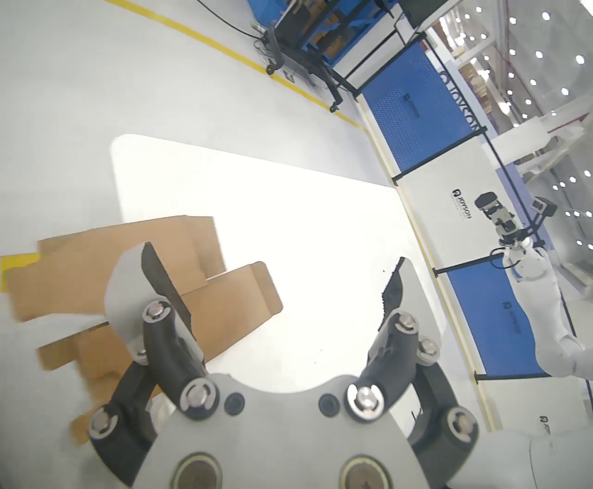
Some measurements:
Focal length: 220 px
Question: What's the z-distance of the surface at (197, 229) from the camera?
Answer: 24.5 centimeters.

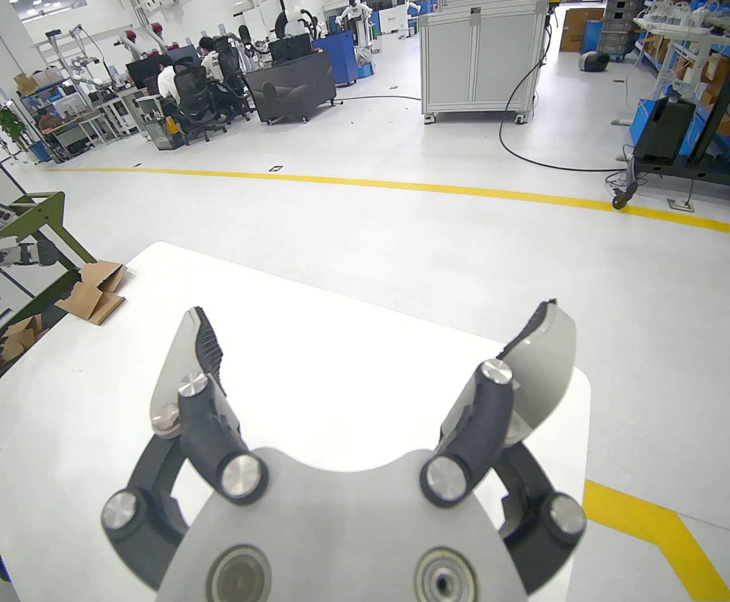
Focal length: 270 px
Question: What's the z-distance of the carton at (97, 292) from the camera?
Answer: 59.5 centimeters.

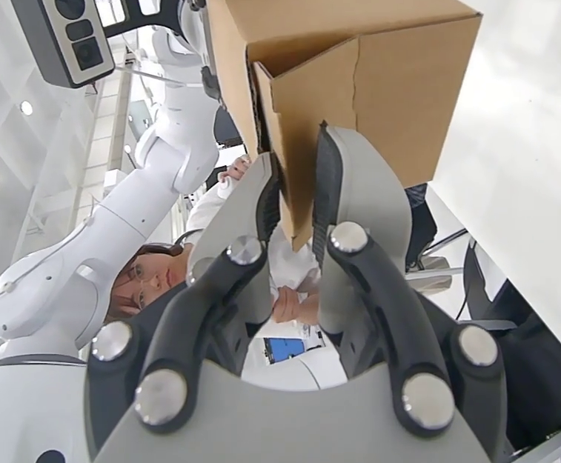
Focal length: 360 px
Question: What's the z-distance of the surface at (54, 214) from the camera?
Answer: 491.6 centimeters.

